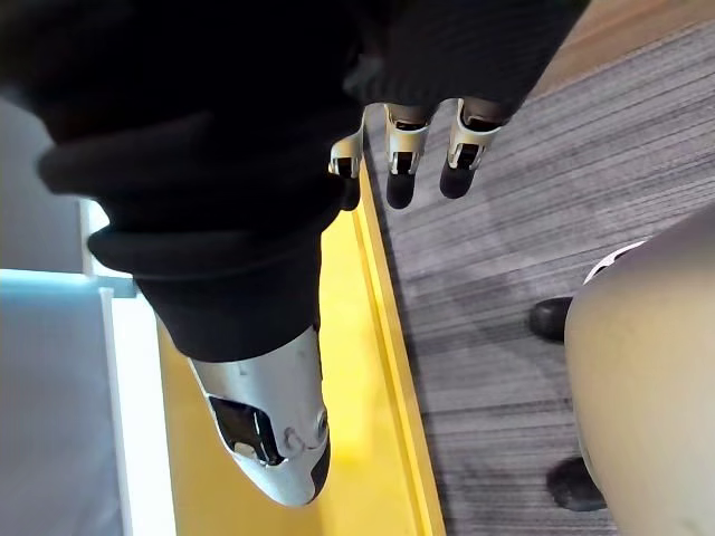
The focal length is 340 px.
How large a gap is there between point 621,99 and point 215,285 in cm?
67.1

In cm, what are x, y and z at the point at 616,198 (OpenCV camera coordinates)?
(39.2, -12.1, 49.8)

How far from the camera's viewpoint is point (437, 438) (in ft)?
1.95

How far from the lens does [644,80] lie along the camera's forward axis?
489mm

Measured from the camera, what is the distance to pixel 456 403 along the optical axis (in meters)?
0.58

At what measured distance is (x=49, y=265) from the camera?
0.79 meters

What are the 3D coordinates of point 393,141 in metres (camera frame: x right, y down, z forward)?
(0.020, -0.063, 0.154)

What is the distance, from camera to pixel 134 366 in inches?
33.70

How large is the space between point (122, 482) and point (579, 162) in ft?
3.61

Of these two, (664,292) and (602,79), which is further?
(602,79)

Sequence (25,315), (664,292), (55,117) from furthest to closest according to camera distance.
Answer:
(25,315) > (664,292) > (55,117)

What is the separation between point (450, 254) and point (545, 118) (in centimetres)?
25.9

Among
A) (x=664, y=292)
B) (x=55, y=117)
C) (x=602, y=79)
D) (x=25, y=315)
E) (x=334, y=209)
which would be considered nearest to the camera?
(x=55, y=117)

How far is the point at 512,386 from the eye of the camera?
546 millimetres

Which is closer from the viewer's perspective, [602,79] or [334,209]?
[334,209]

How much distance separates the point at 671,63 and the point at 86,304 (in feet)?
4.02

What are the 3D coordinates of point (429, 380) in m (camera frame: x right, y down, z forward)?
(0.144, 0.180, 0.608)

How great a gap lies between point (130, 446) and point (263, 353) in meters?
0.93

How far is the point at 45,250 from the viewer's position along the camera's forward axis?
78.4 cm

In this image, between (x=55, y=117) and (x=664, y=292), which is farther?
(x=664, y=292)

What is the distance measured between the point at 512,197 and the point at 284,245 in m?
0.59

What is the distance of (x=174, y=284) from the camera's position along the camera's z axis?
0.06 metres

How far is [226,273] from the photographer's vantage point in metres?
0.06
